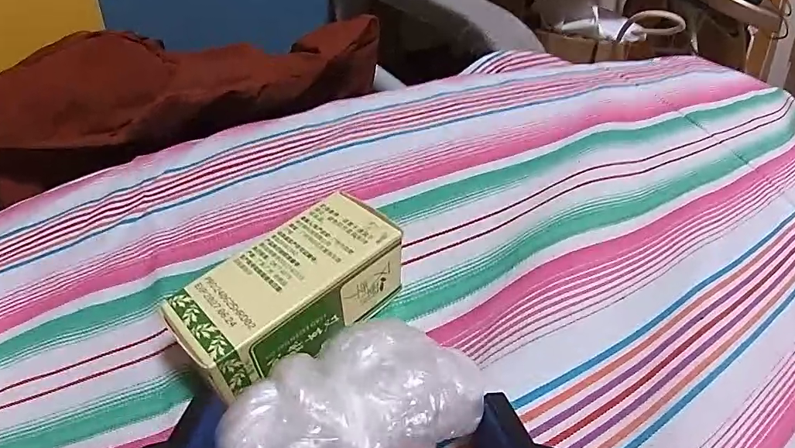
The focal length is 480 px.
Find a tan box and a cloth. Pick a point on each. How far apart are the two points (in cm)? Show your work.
Tan box: pixel (331, 264), depth: about 13.7 cm
Cloth: pixel (700, 299), depth: about 15.1 cm
Offset in the image plane: about 14.5 cm
Depth offset = 15.1 - 13.7 = 1.4 cm
Distance = sqrt(offset in the image plane^2 + depth offset^2) = sqrt(14.5^2 + 1.4^2) = 14.6 cm
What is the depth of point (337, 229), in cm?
14.6
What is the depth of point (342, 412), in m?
0.107
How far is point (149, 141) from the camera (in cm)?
28.7
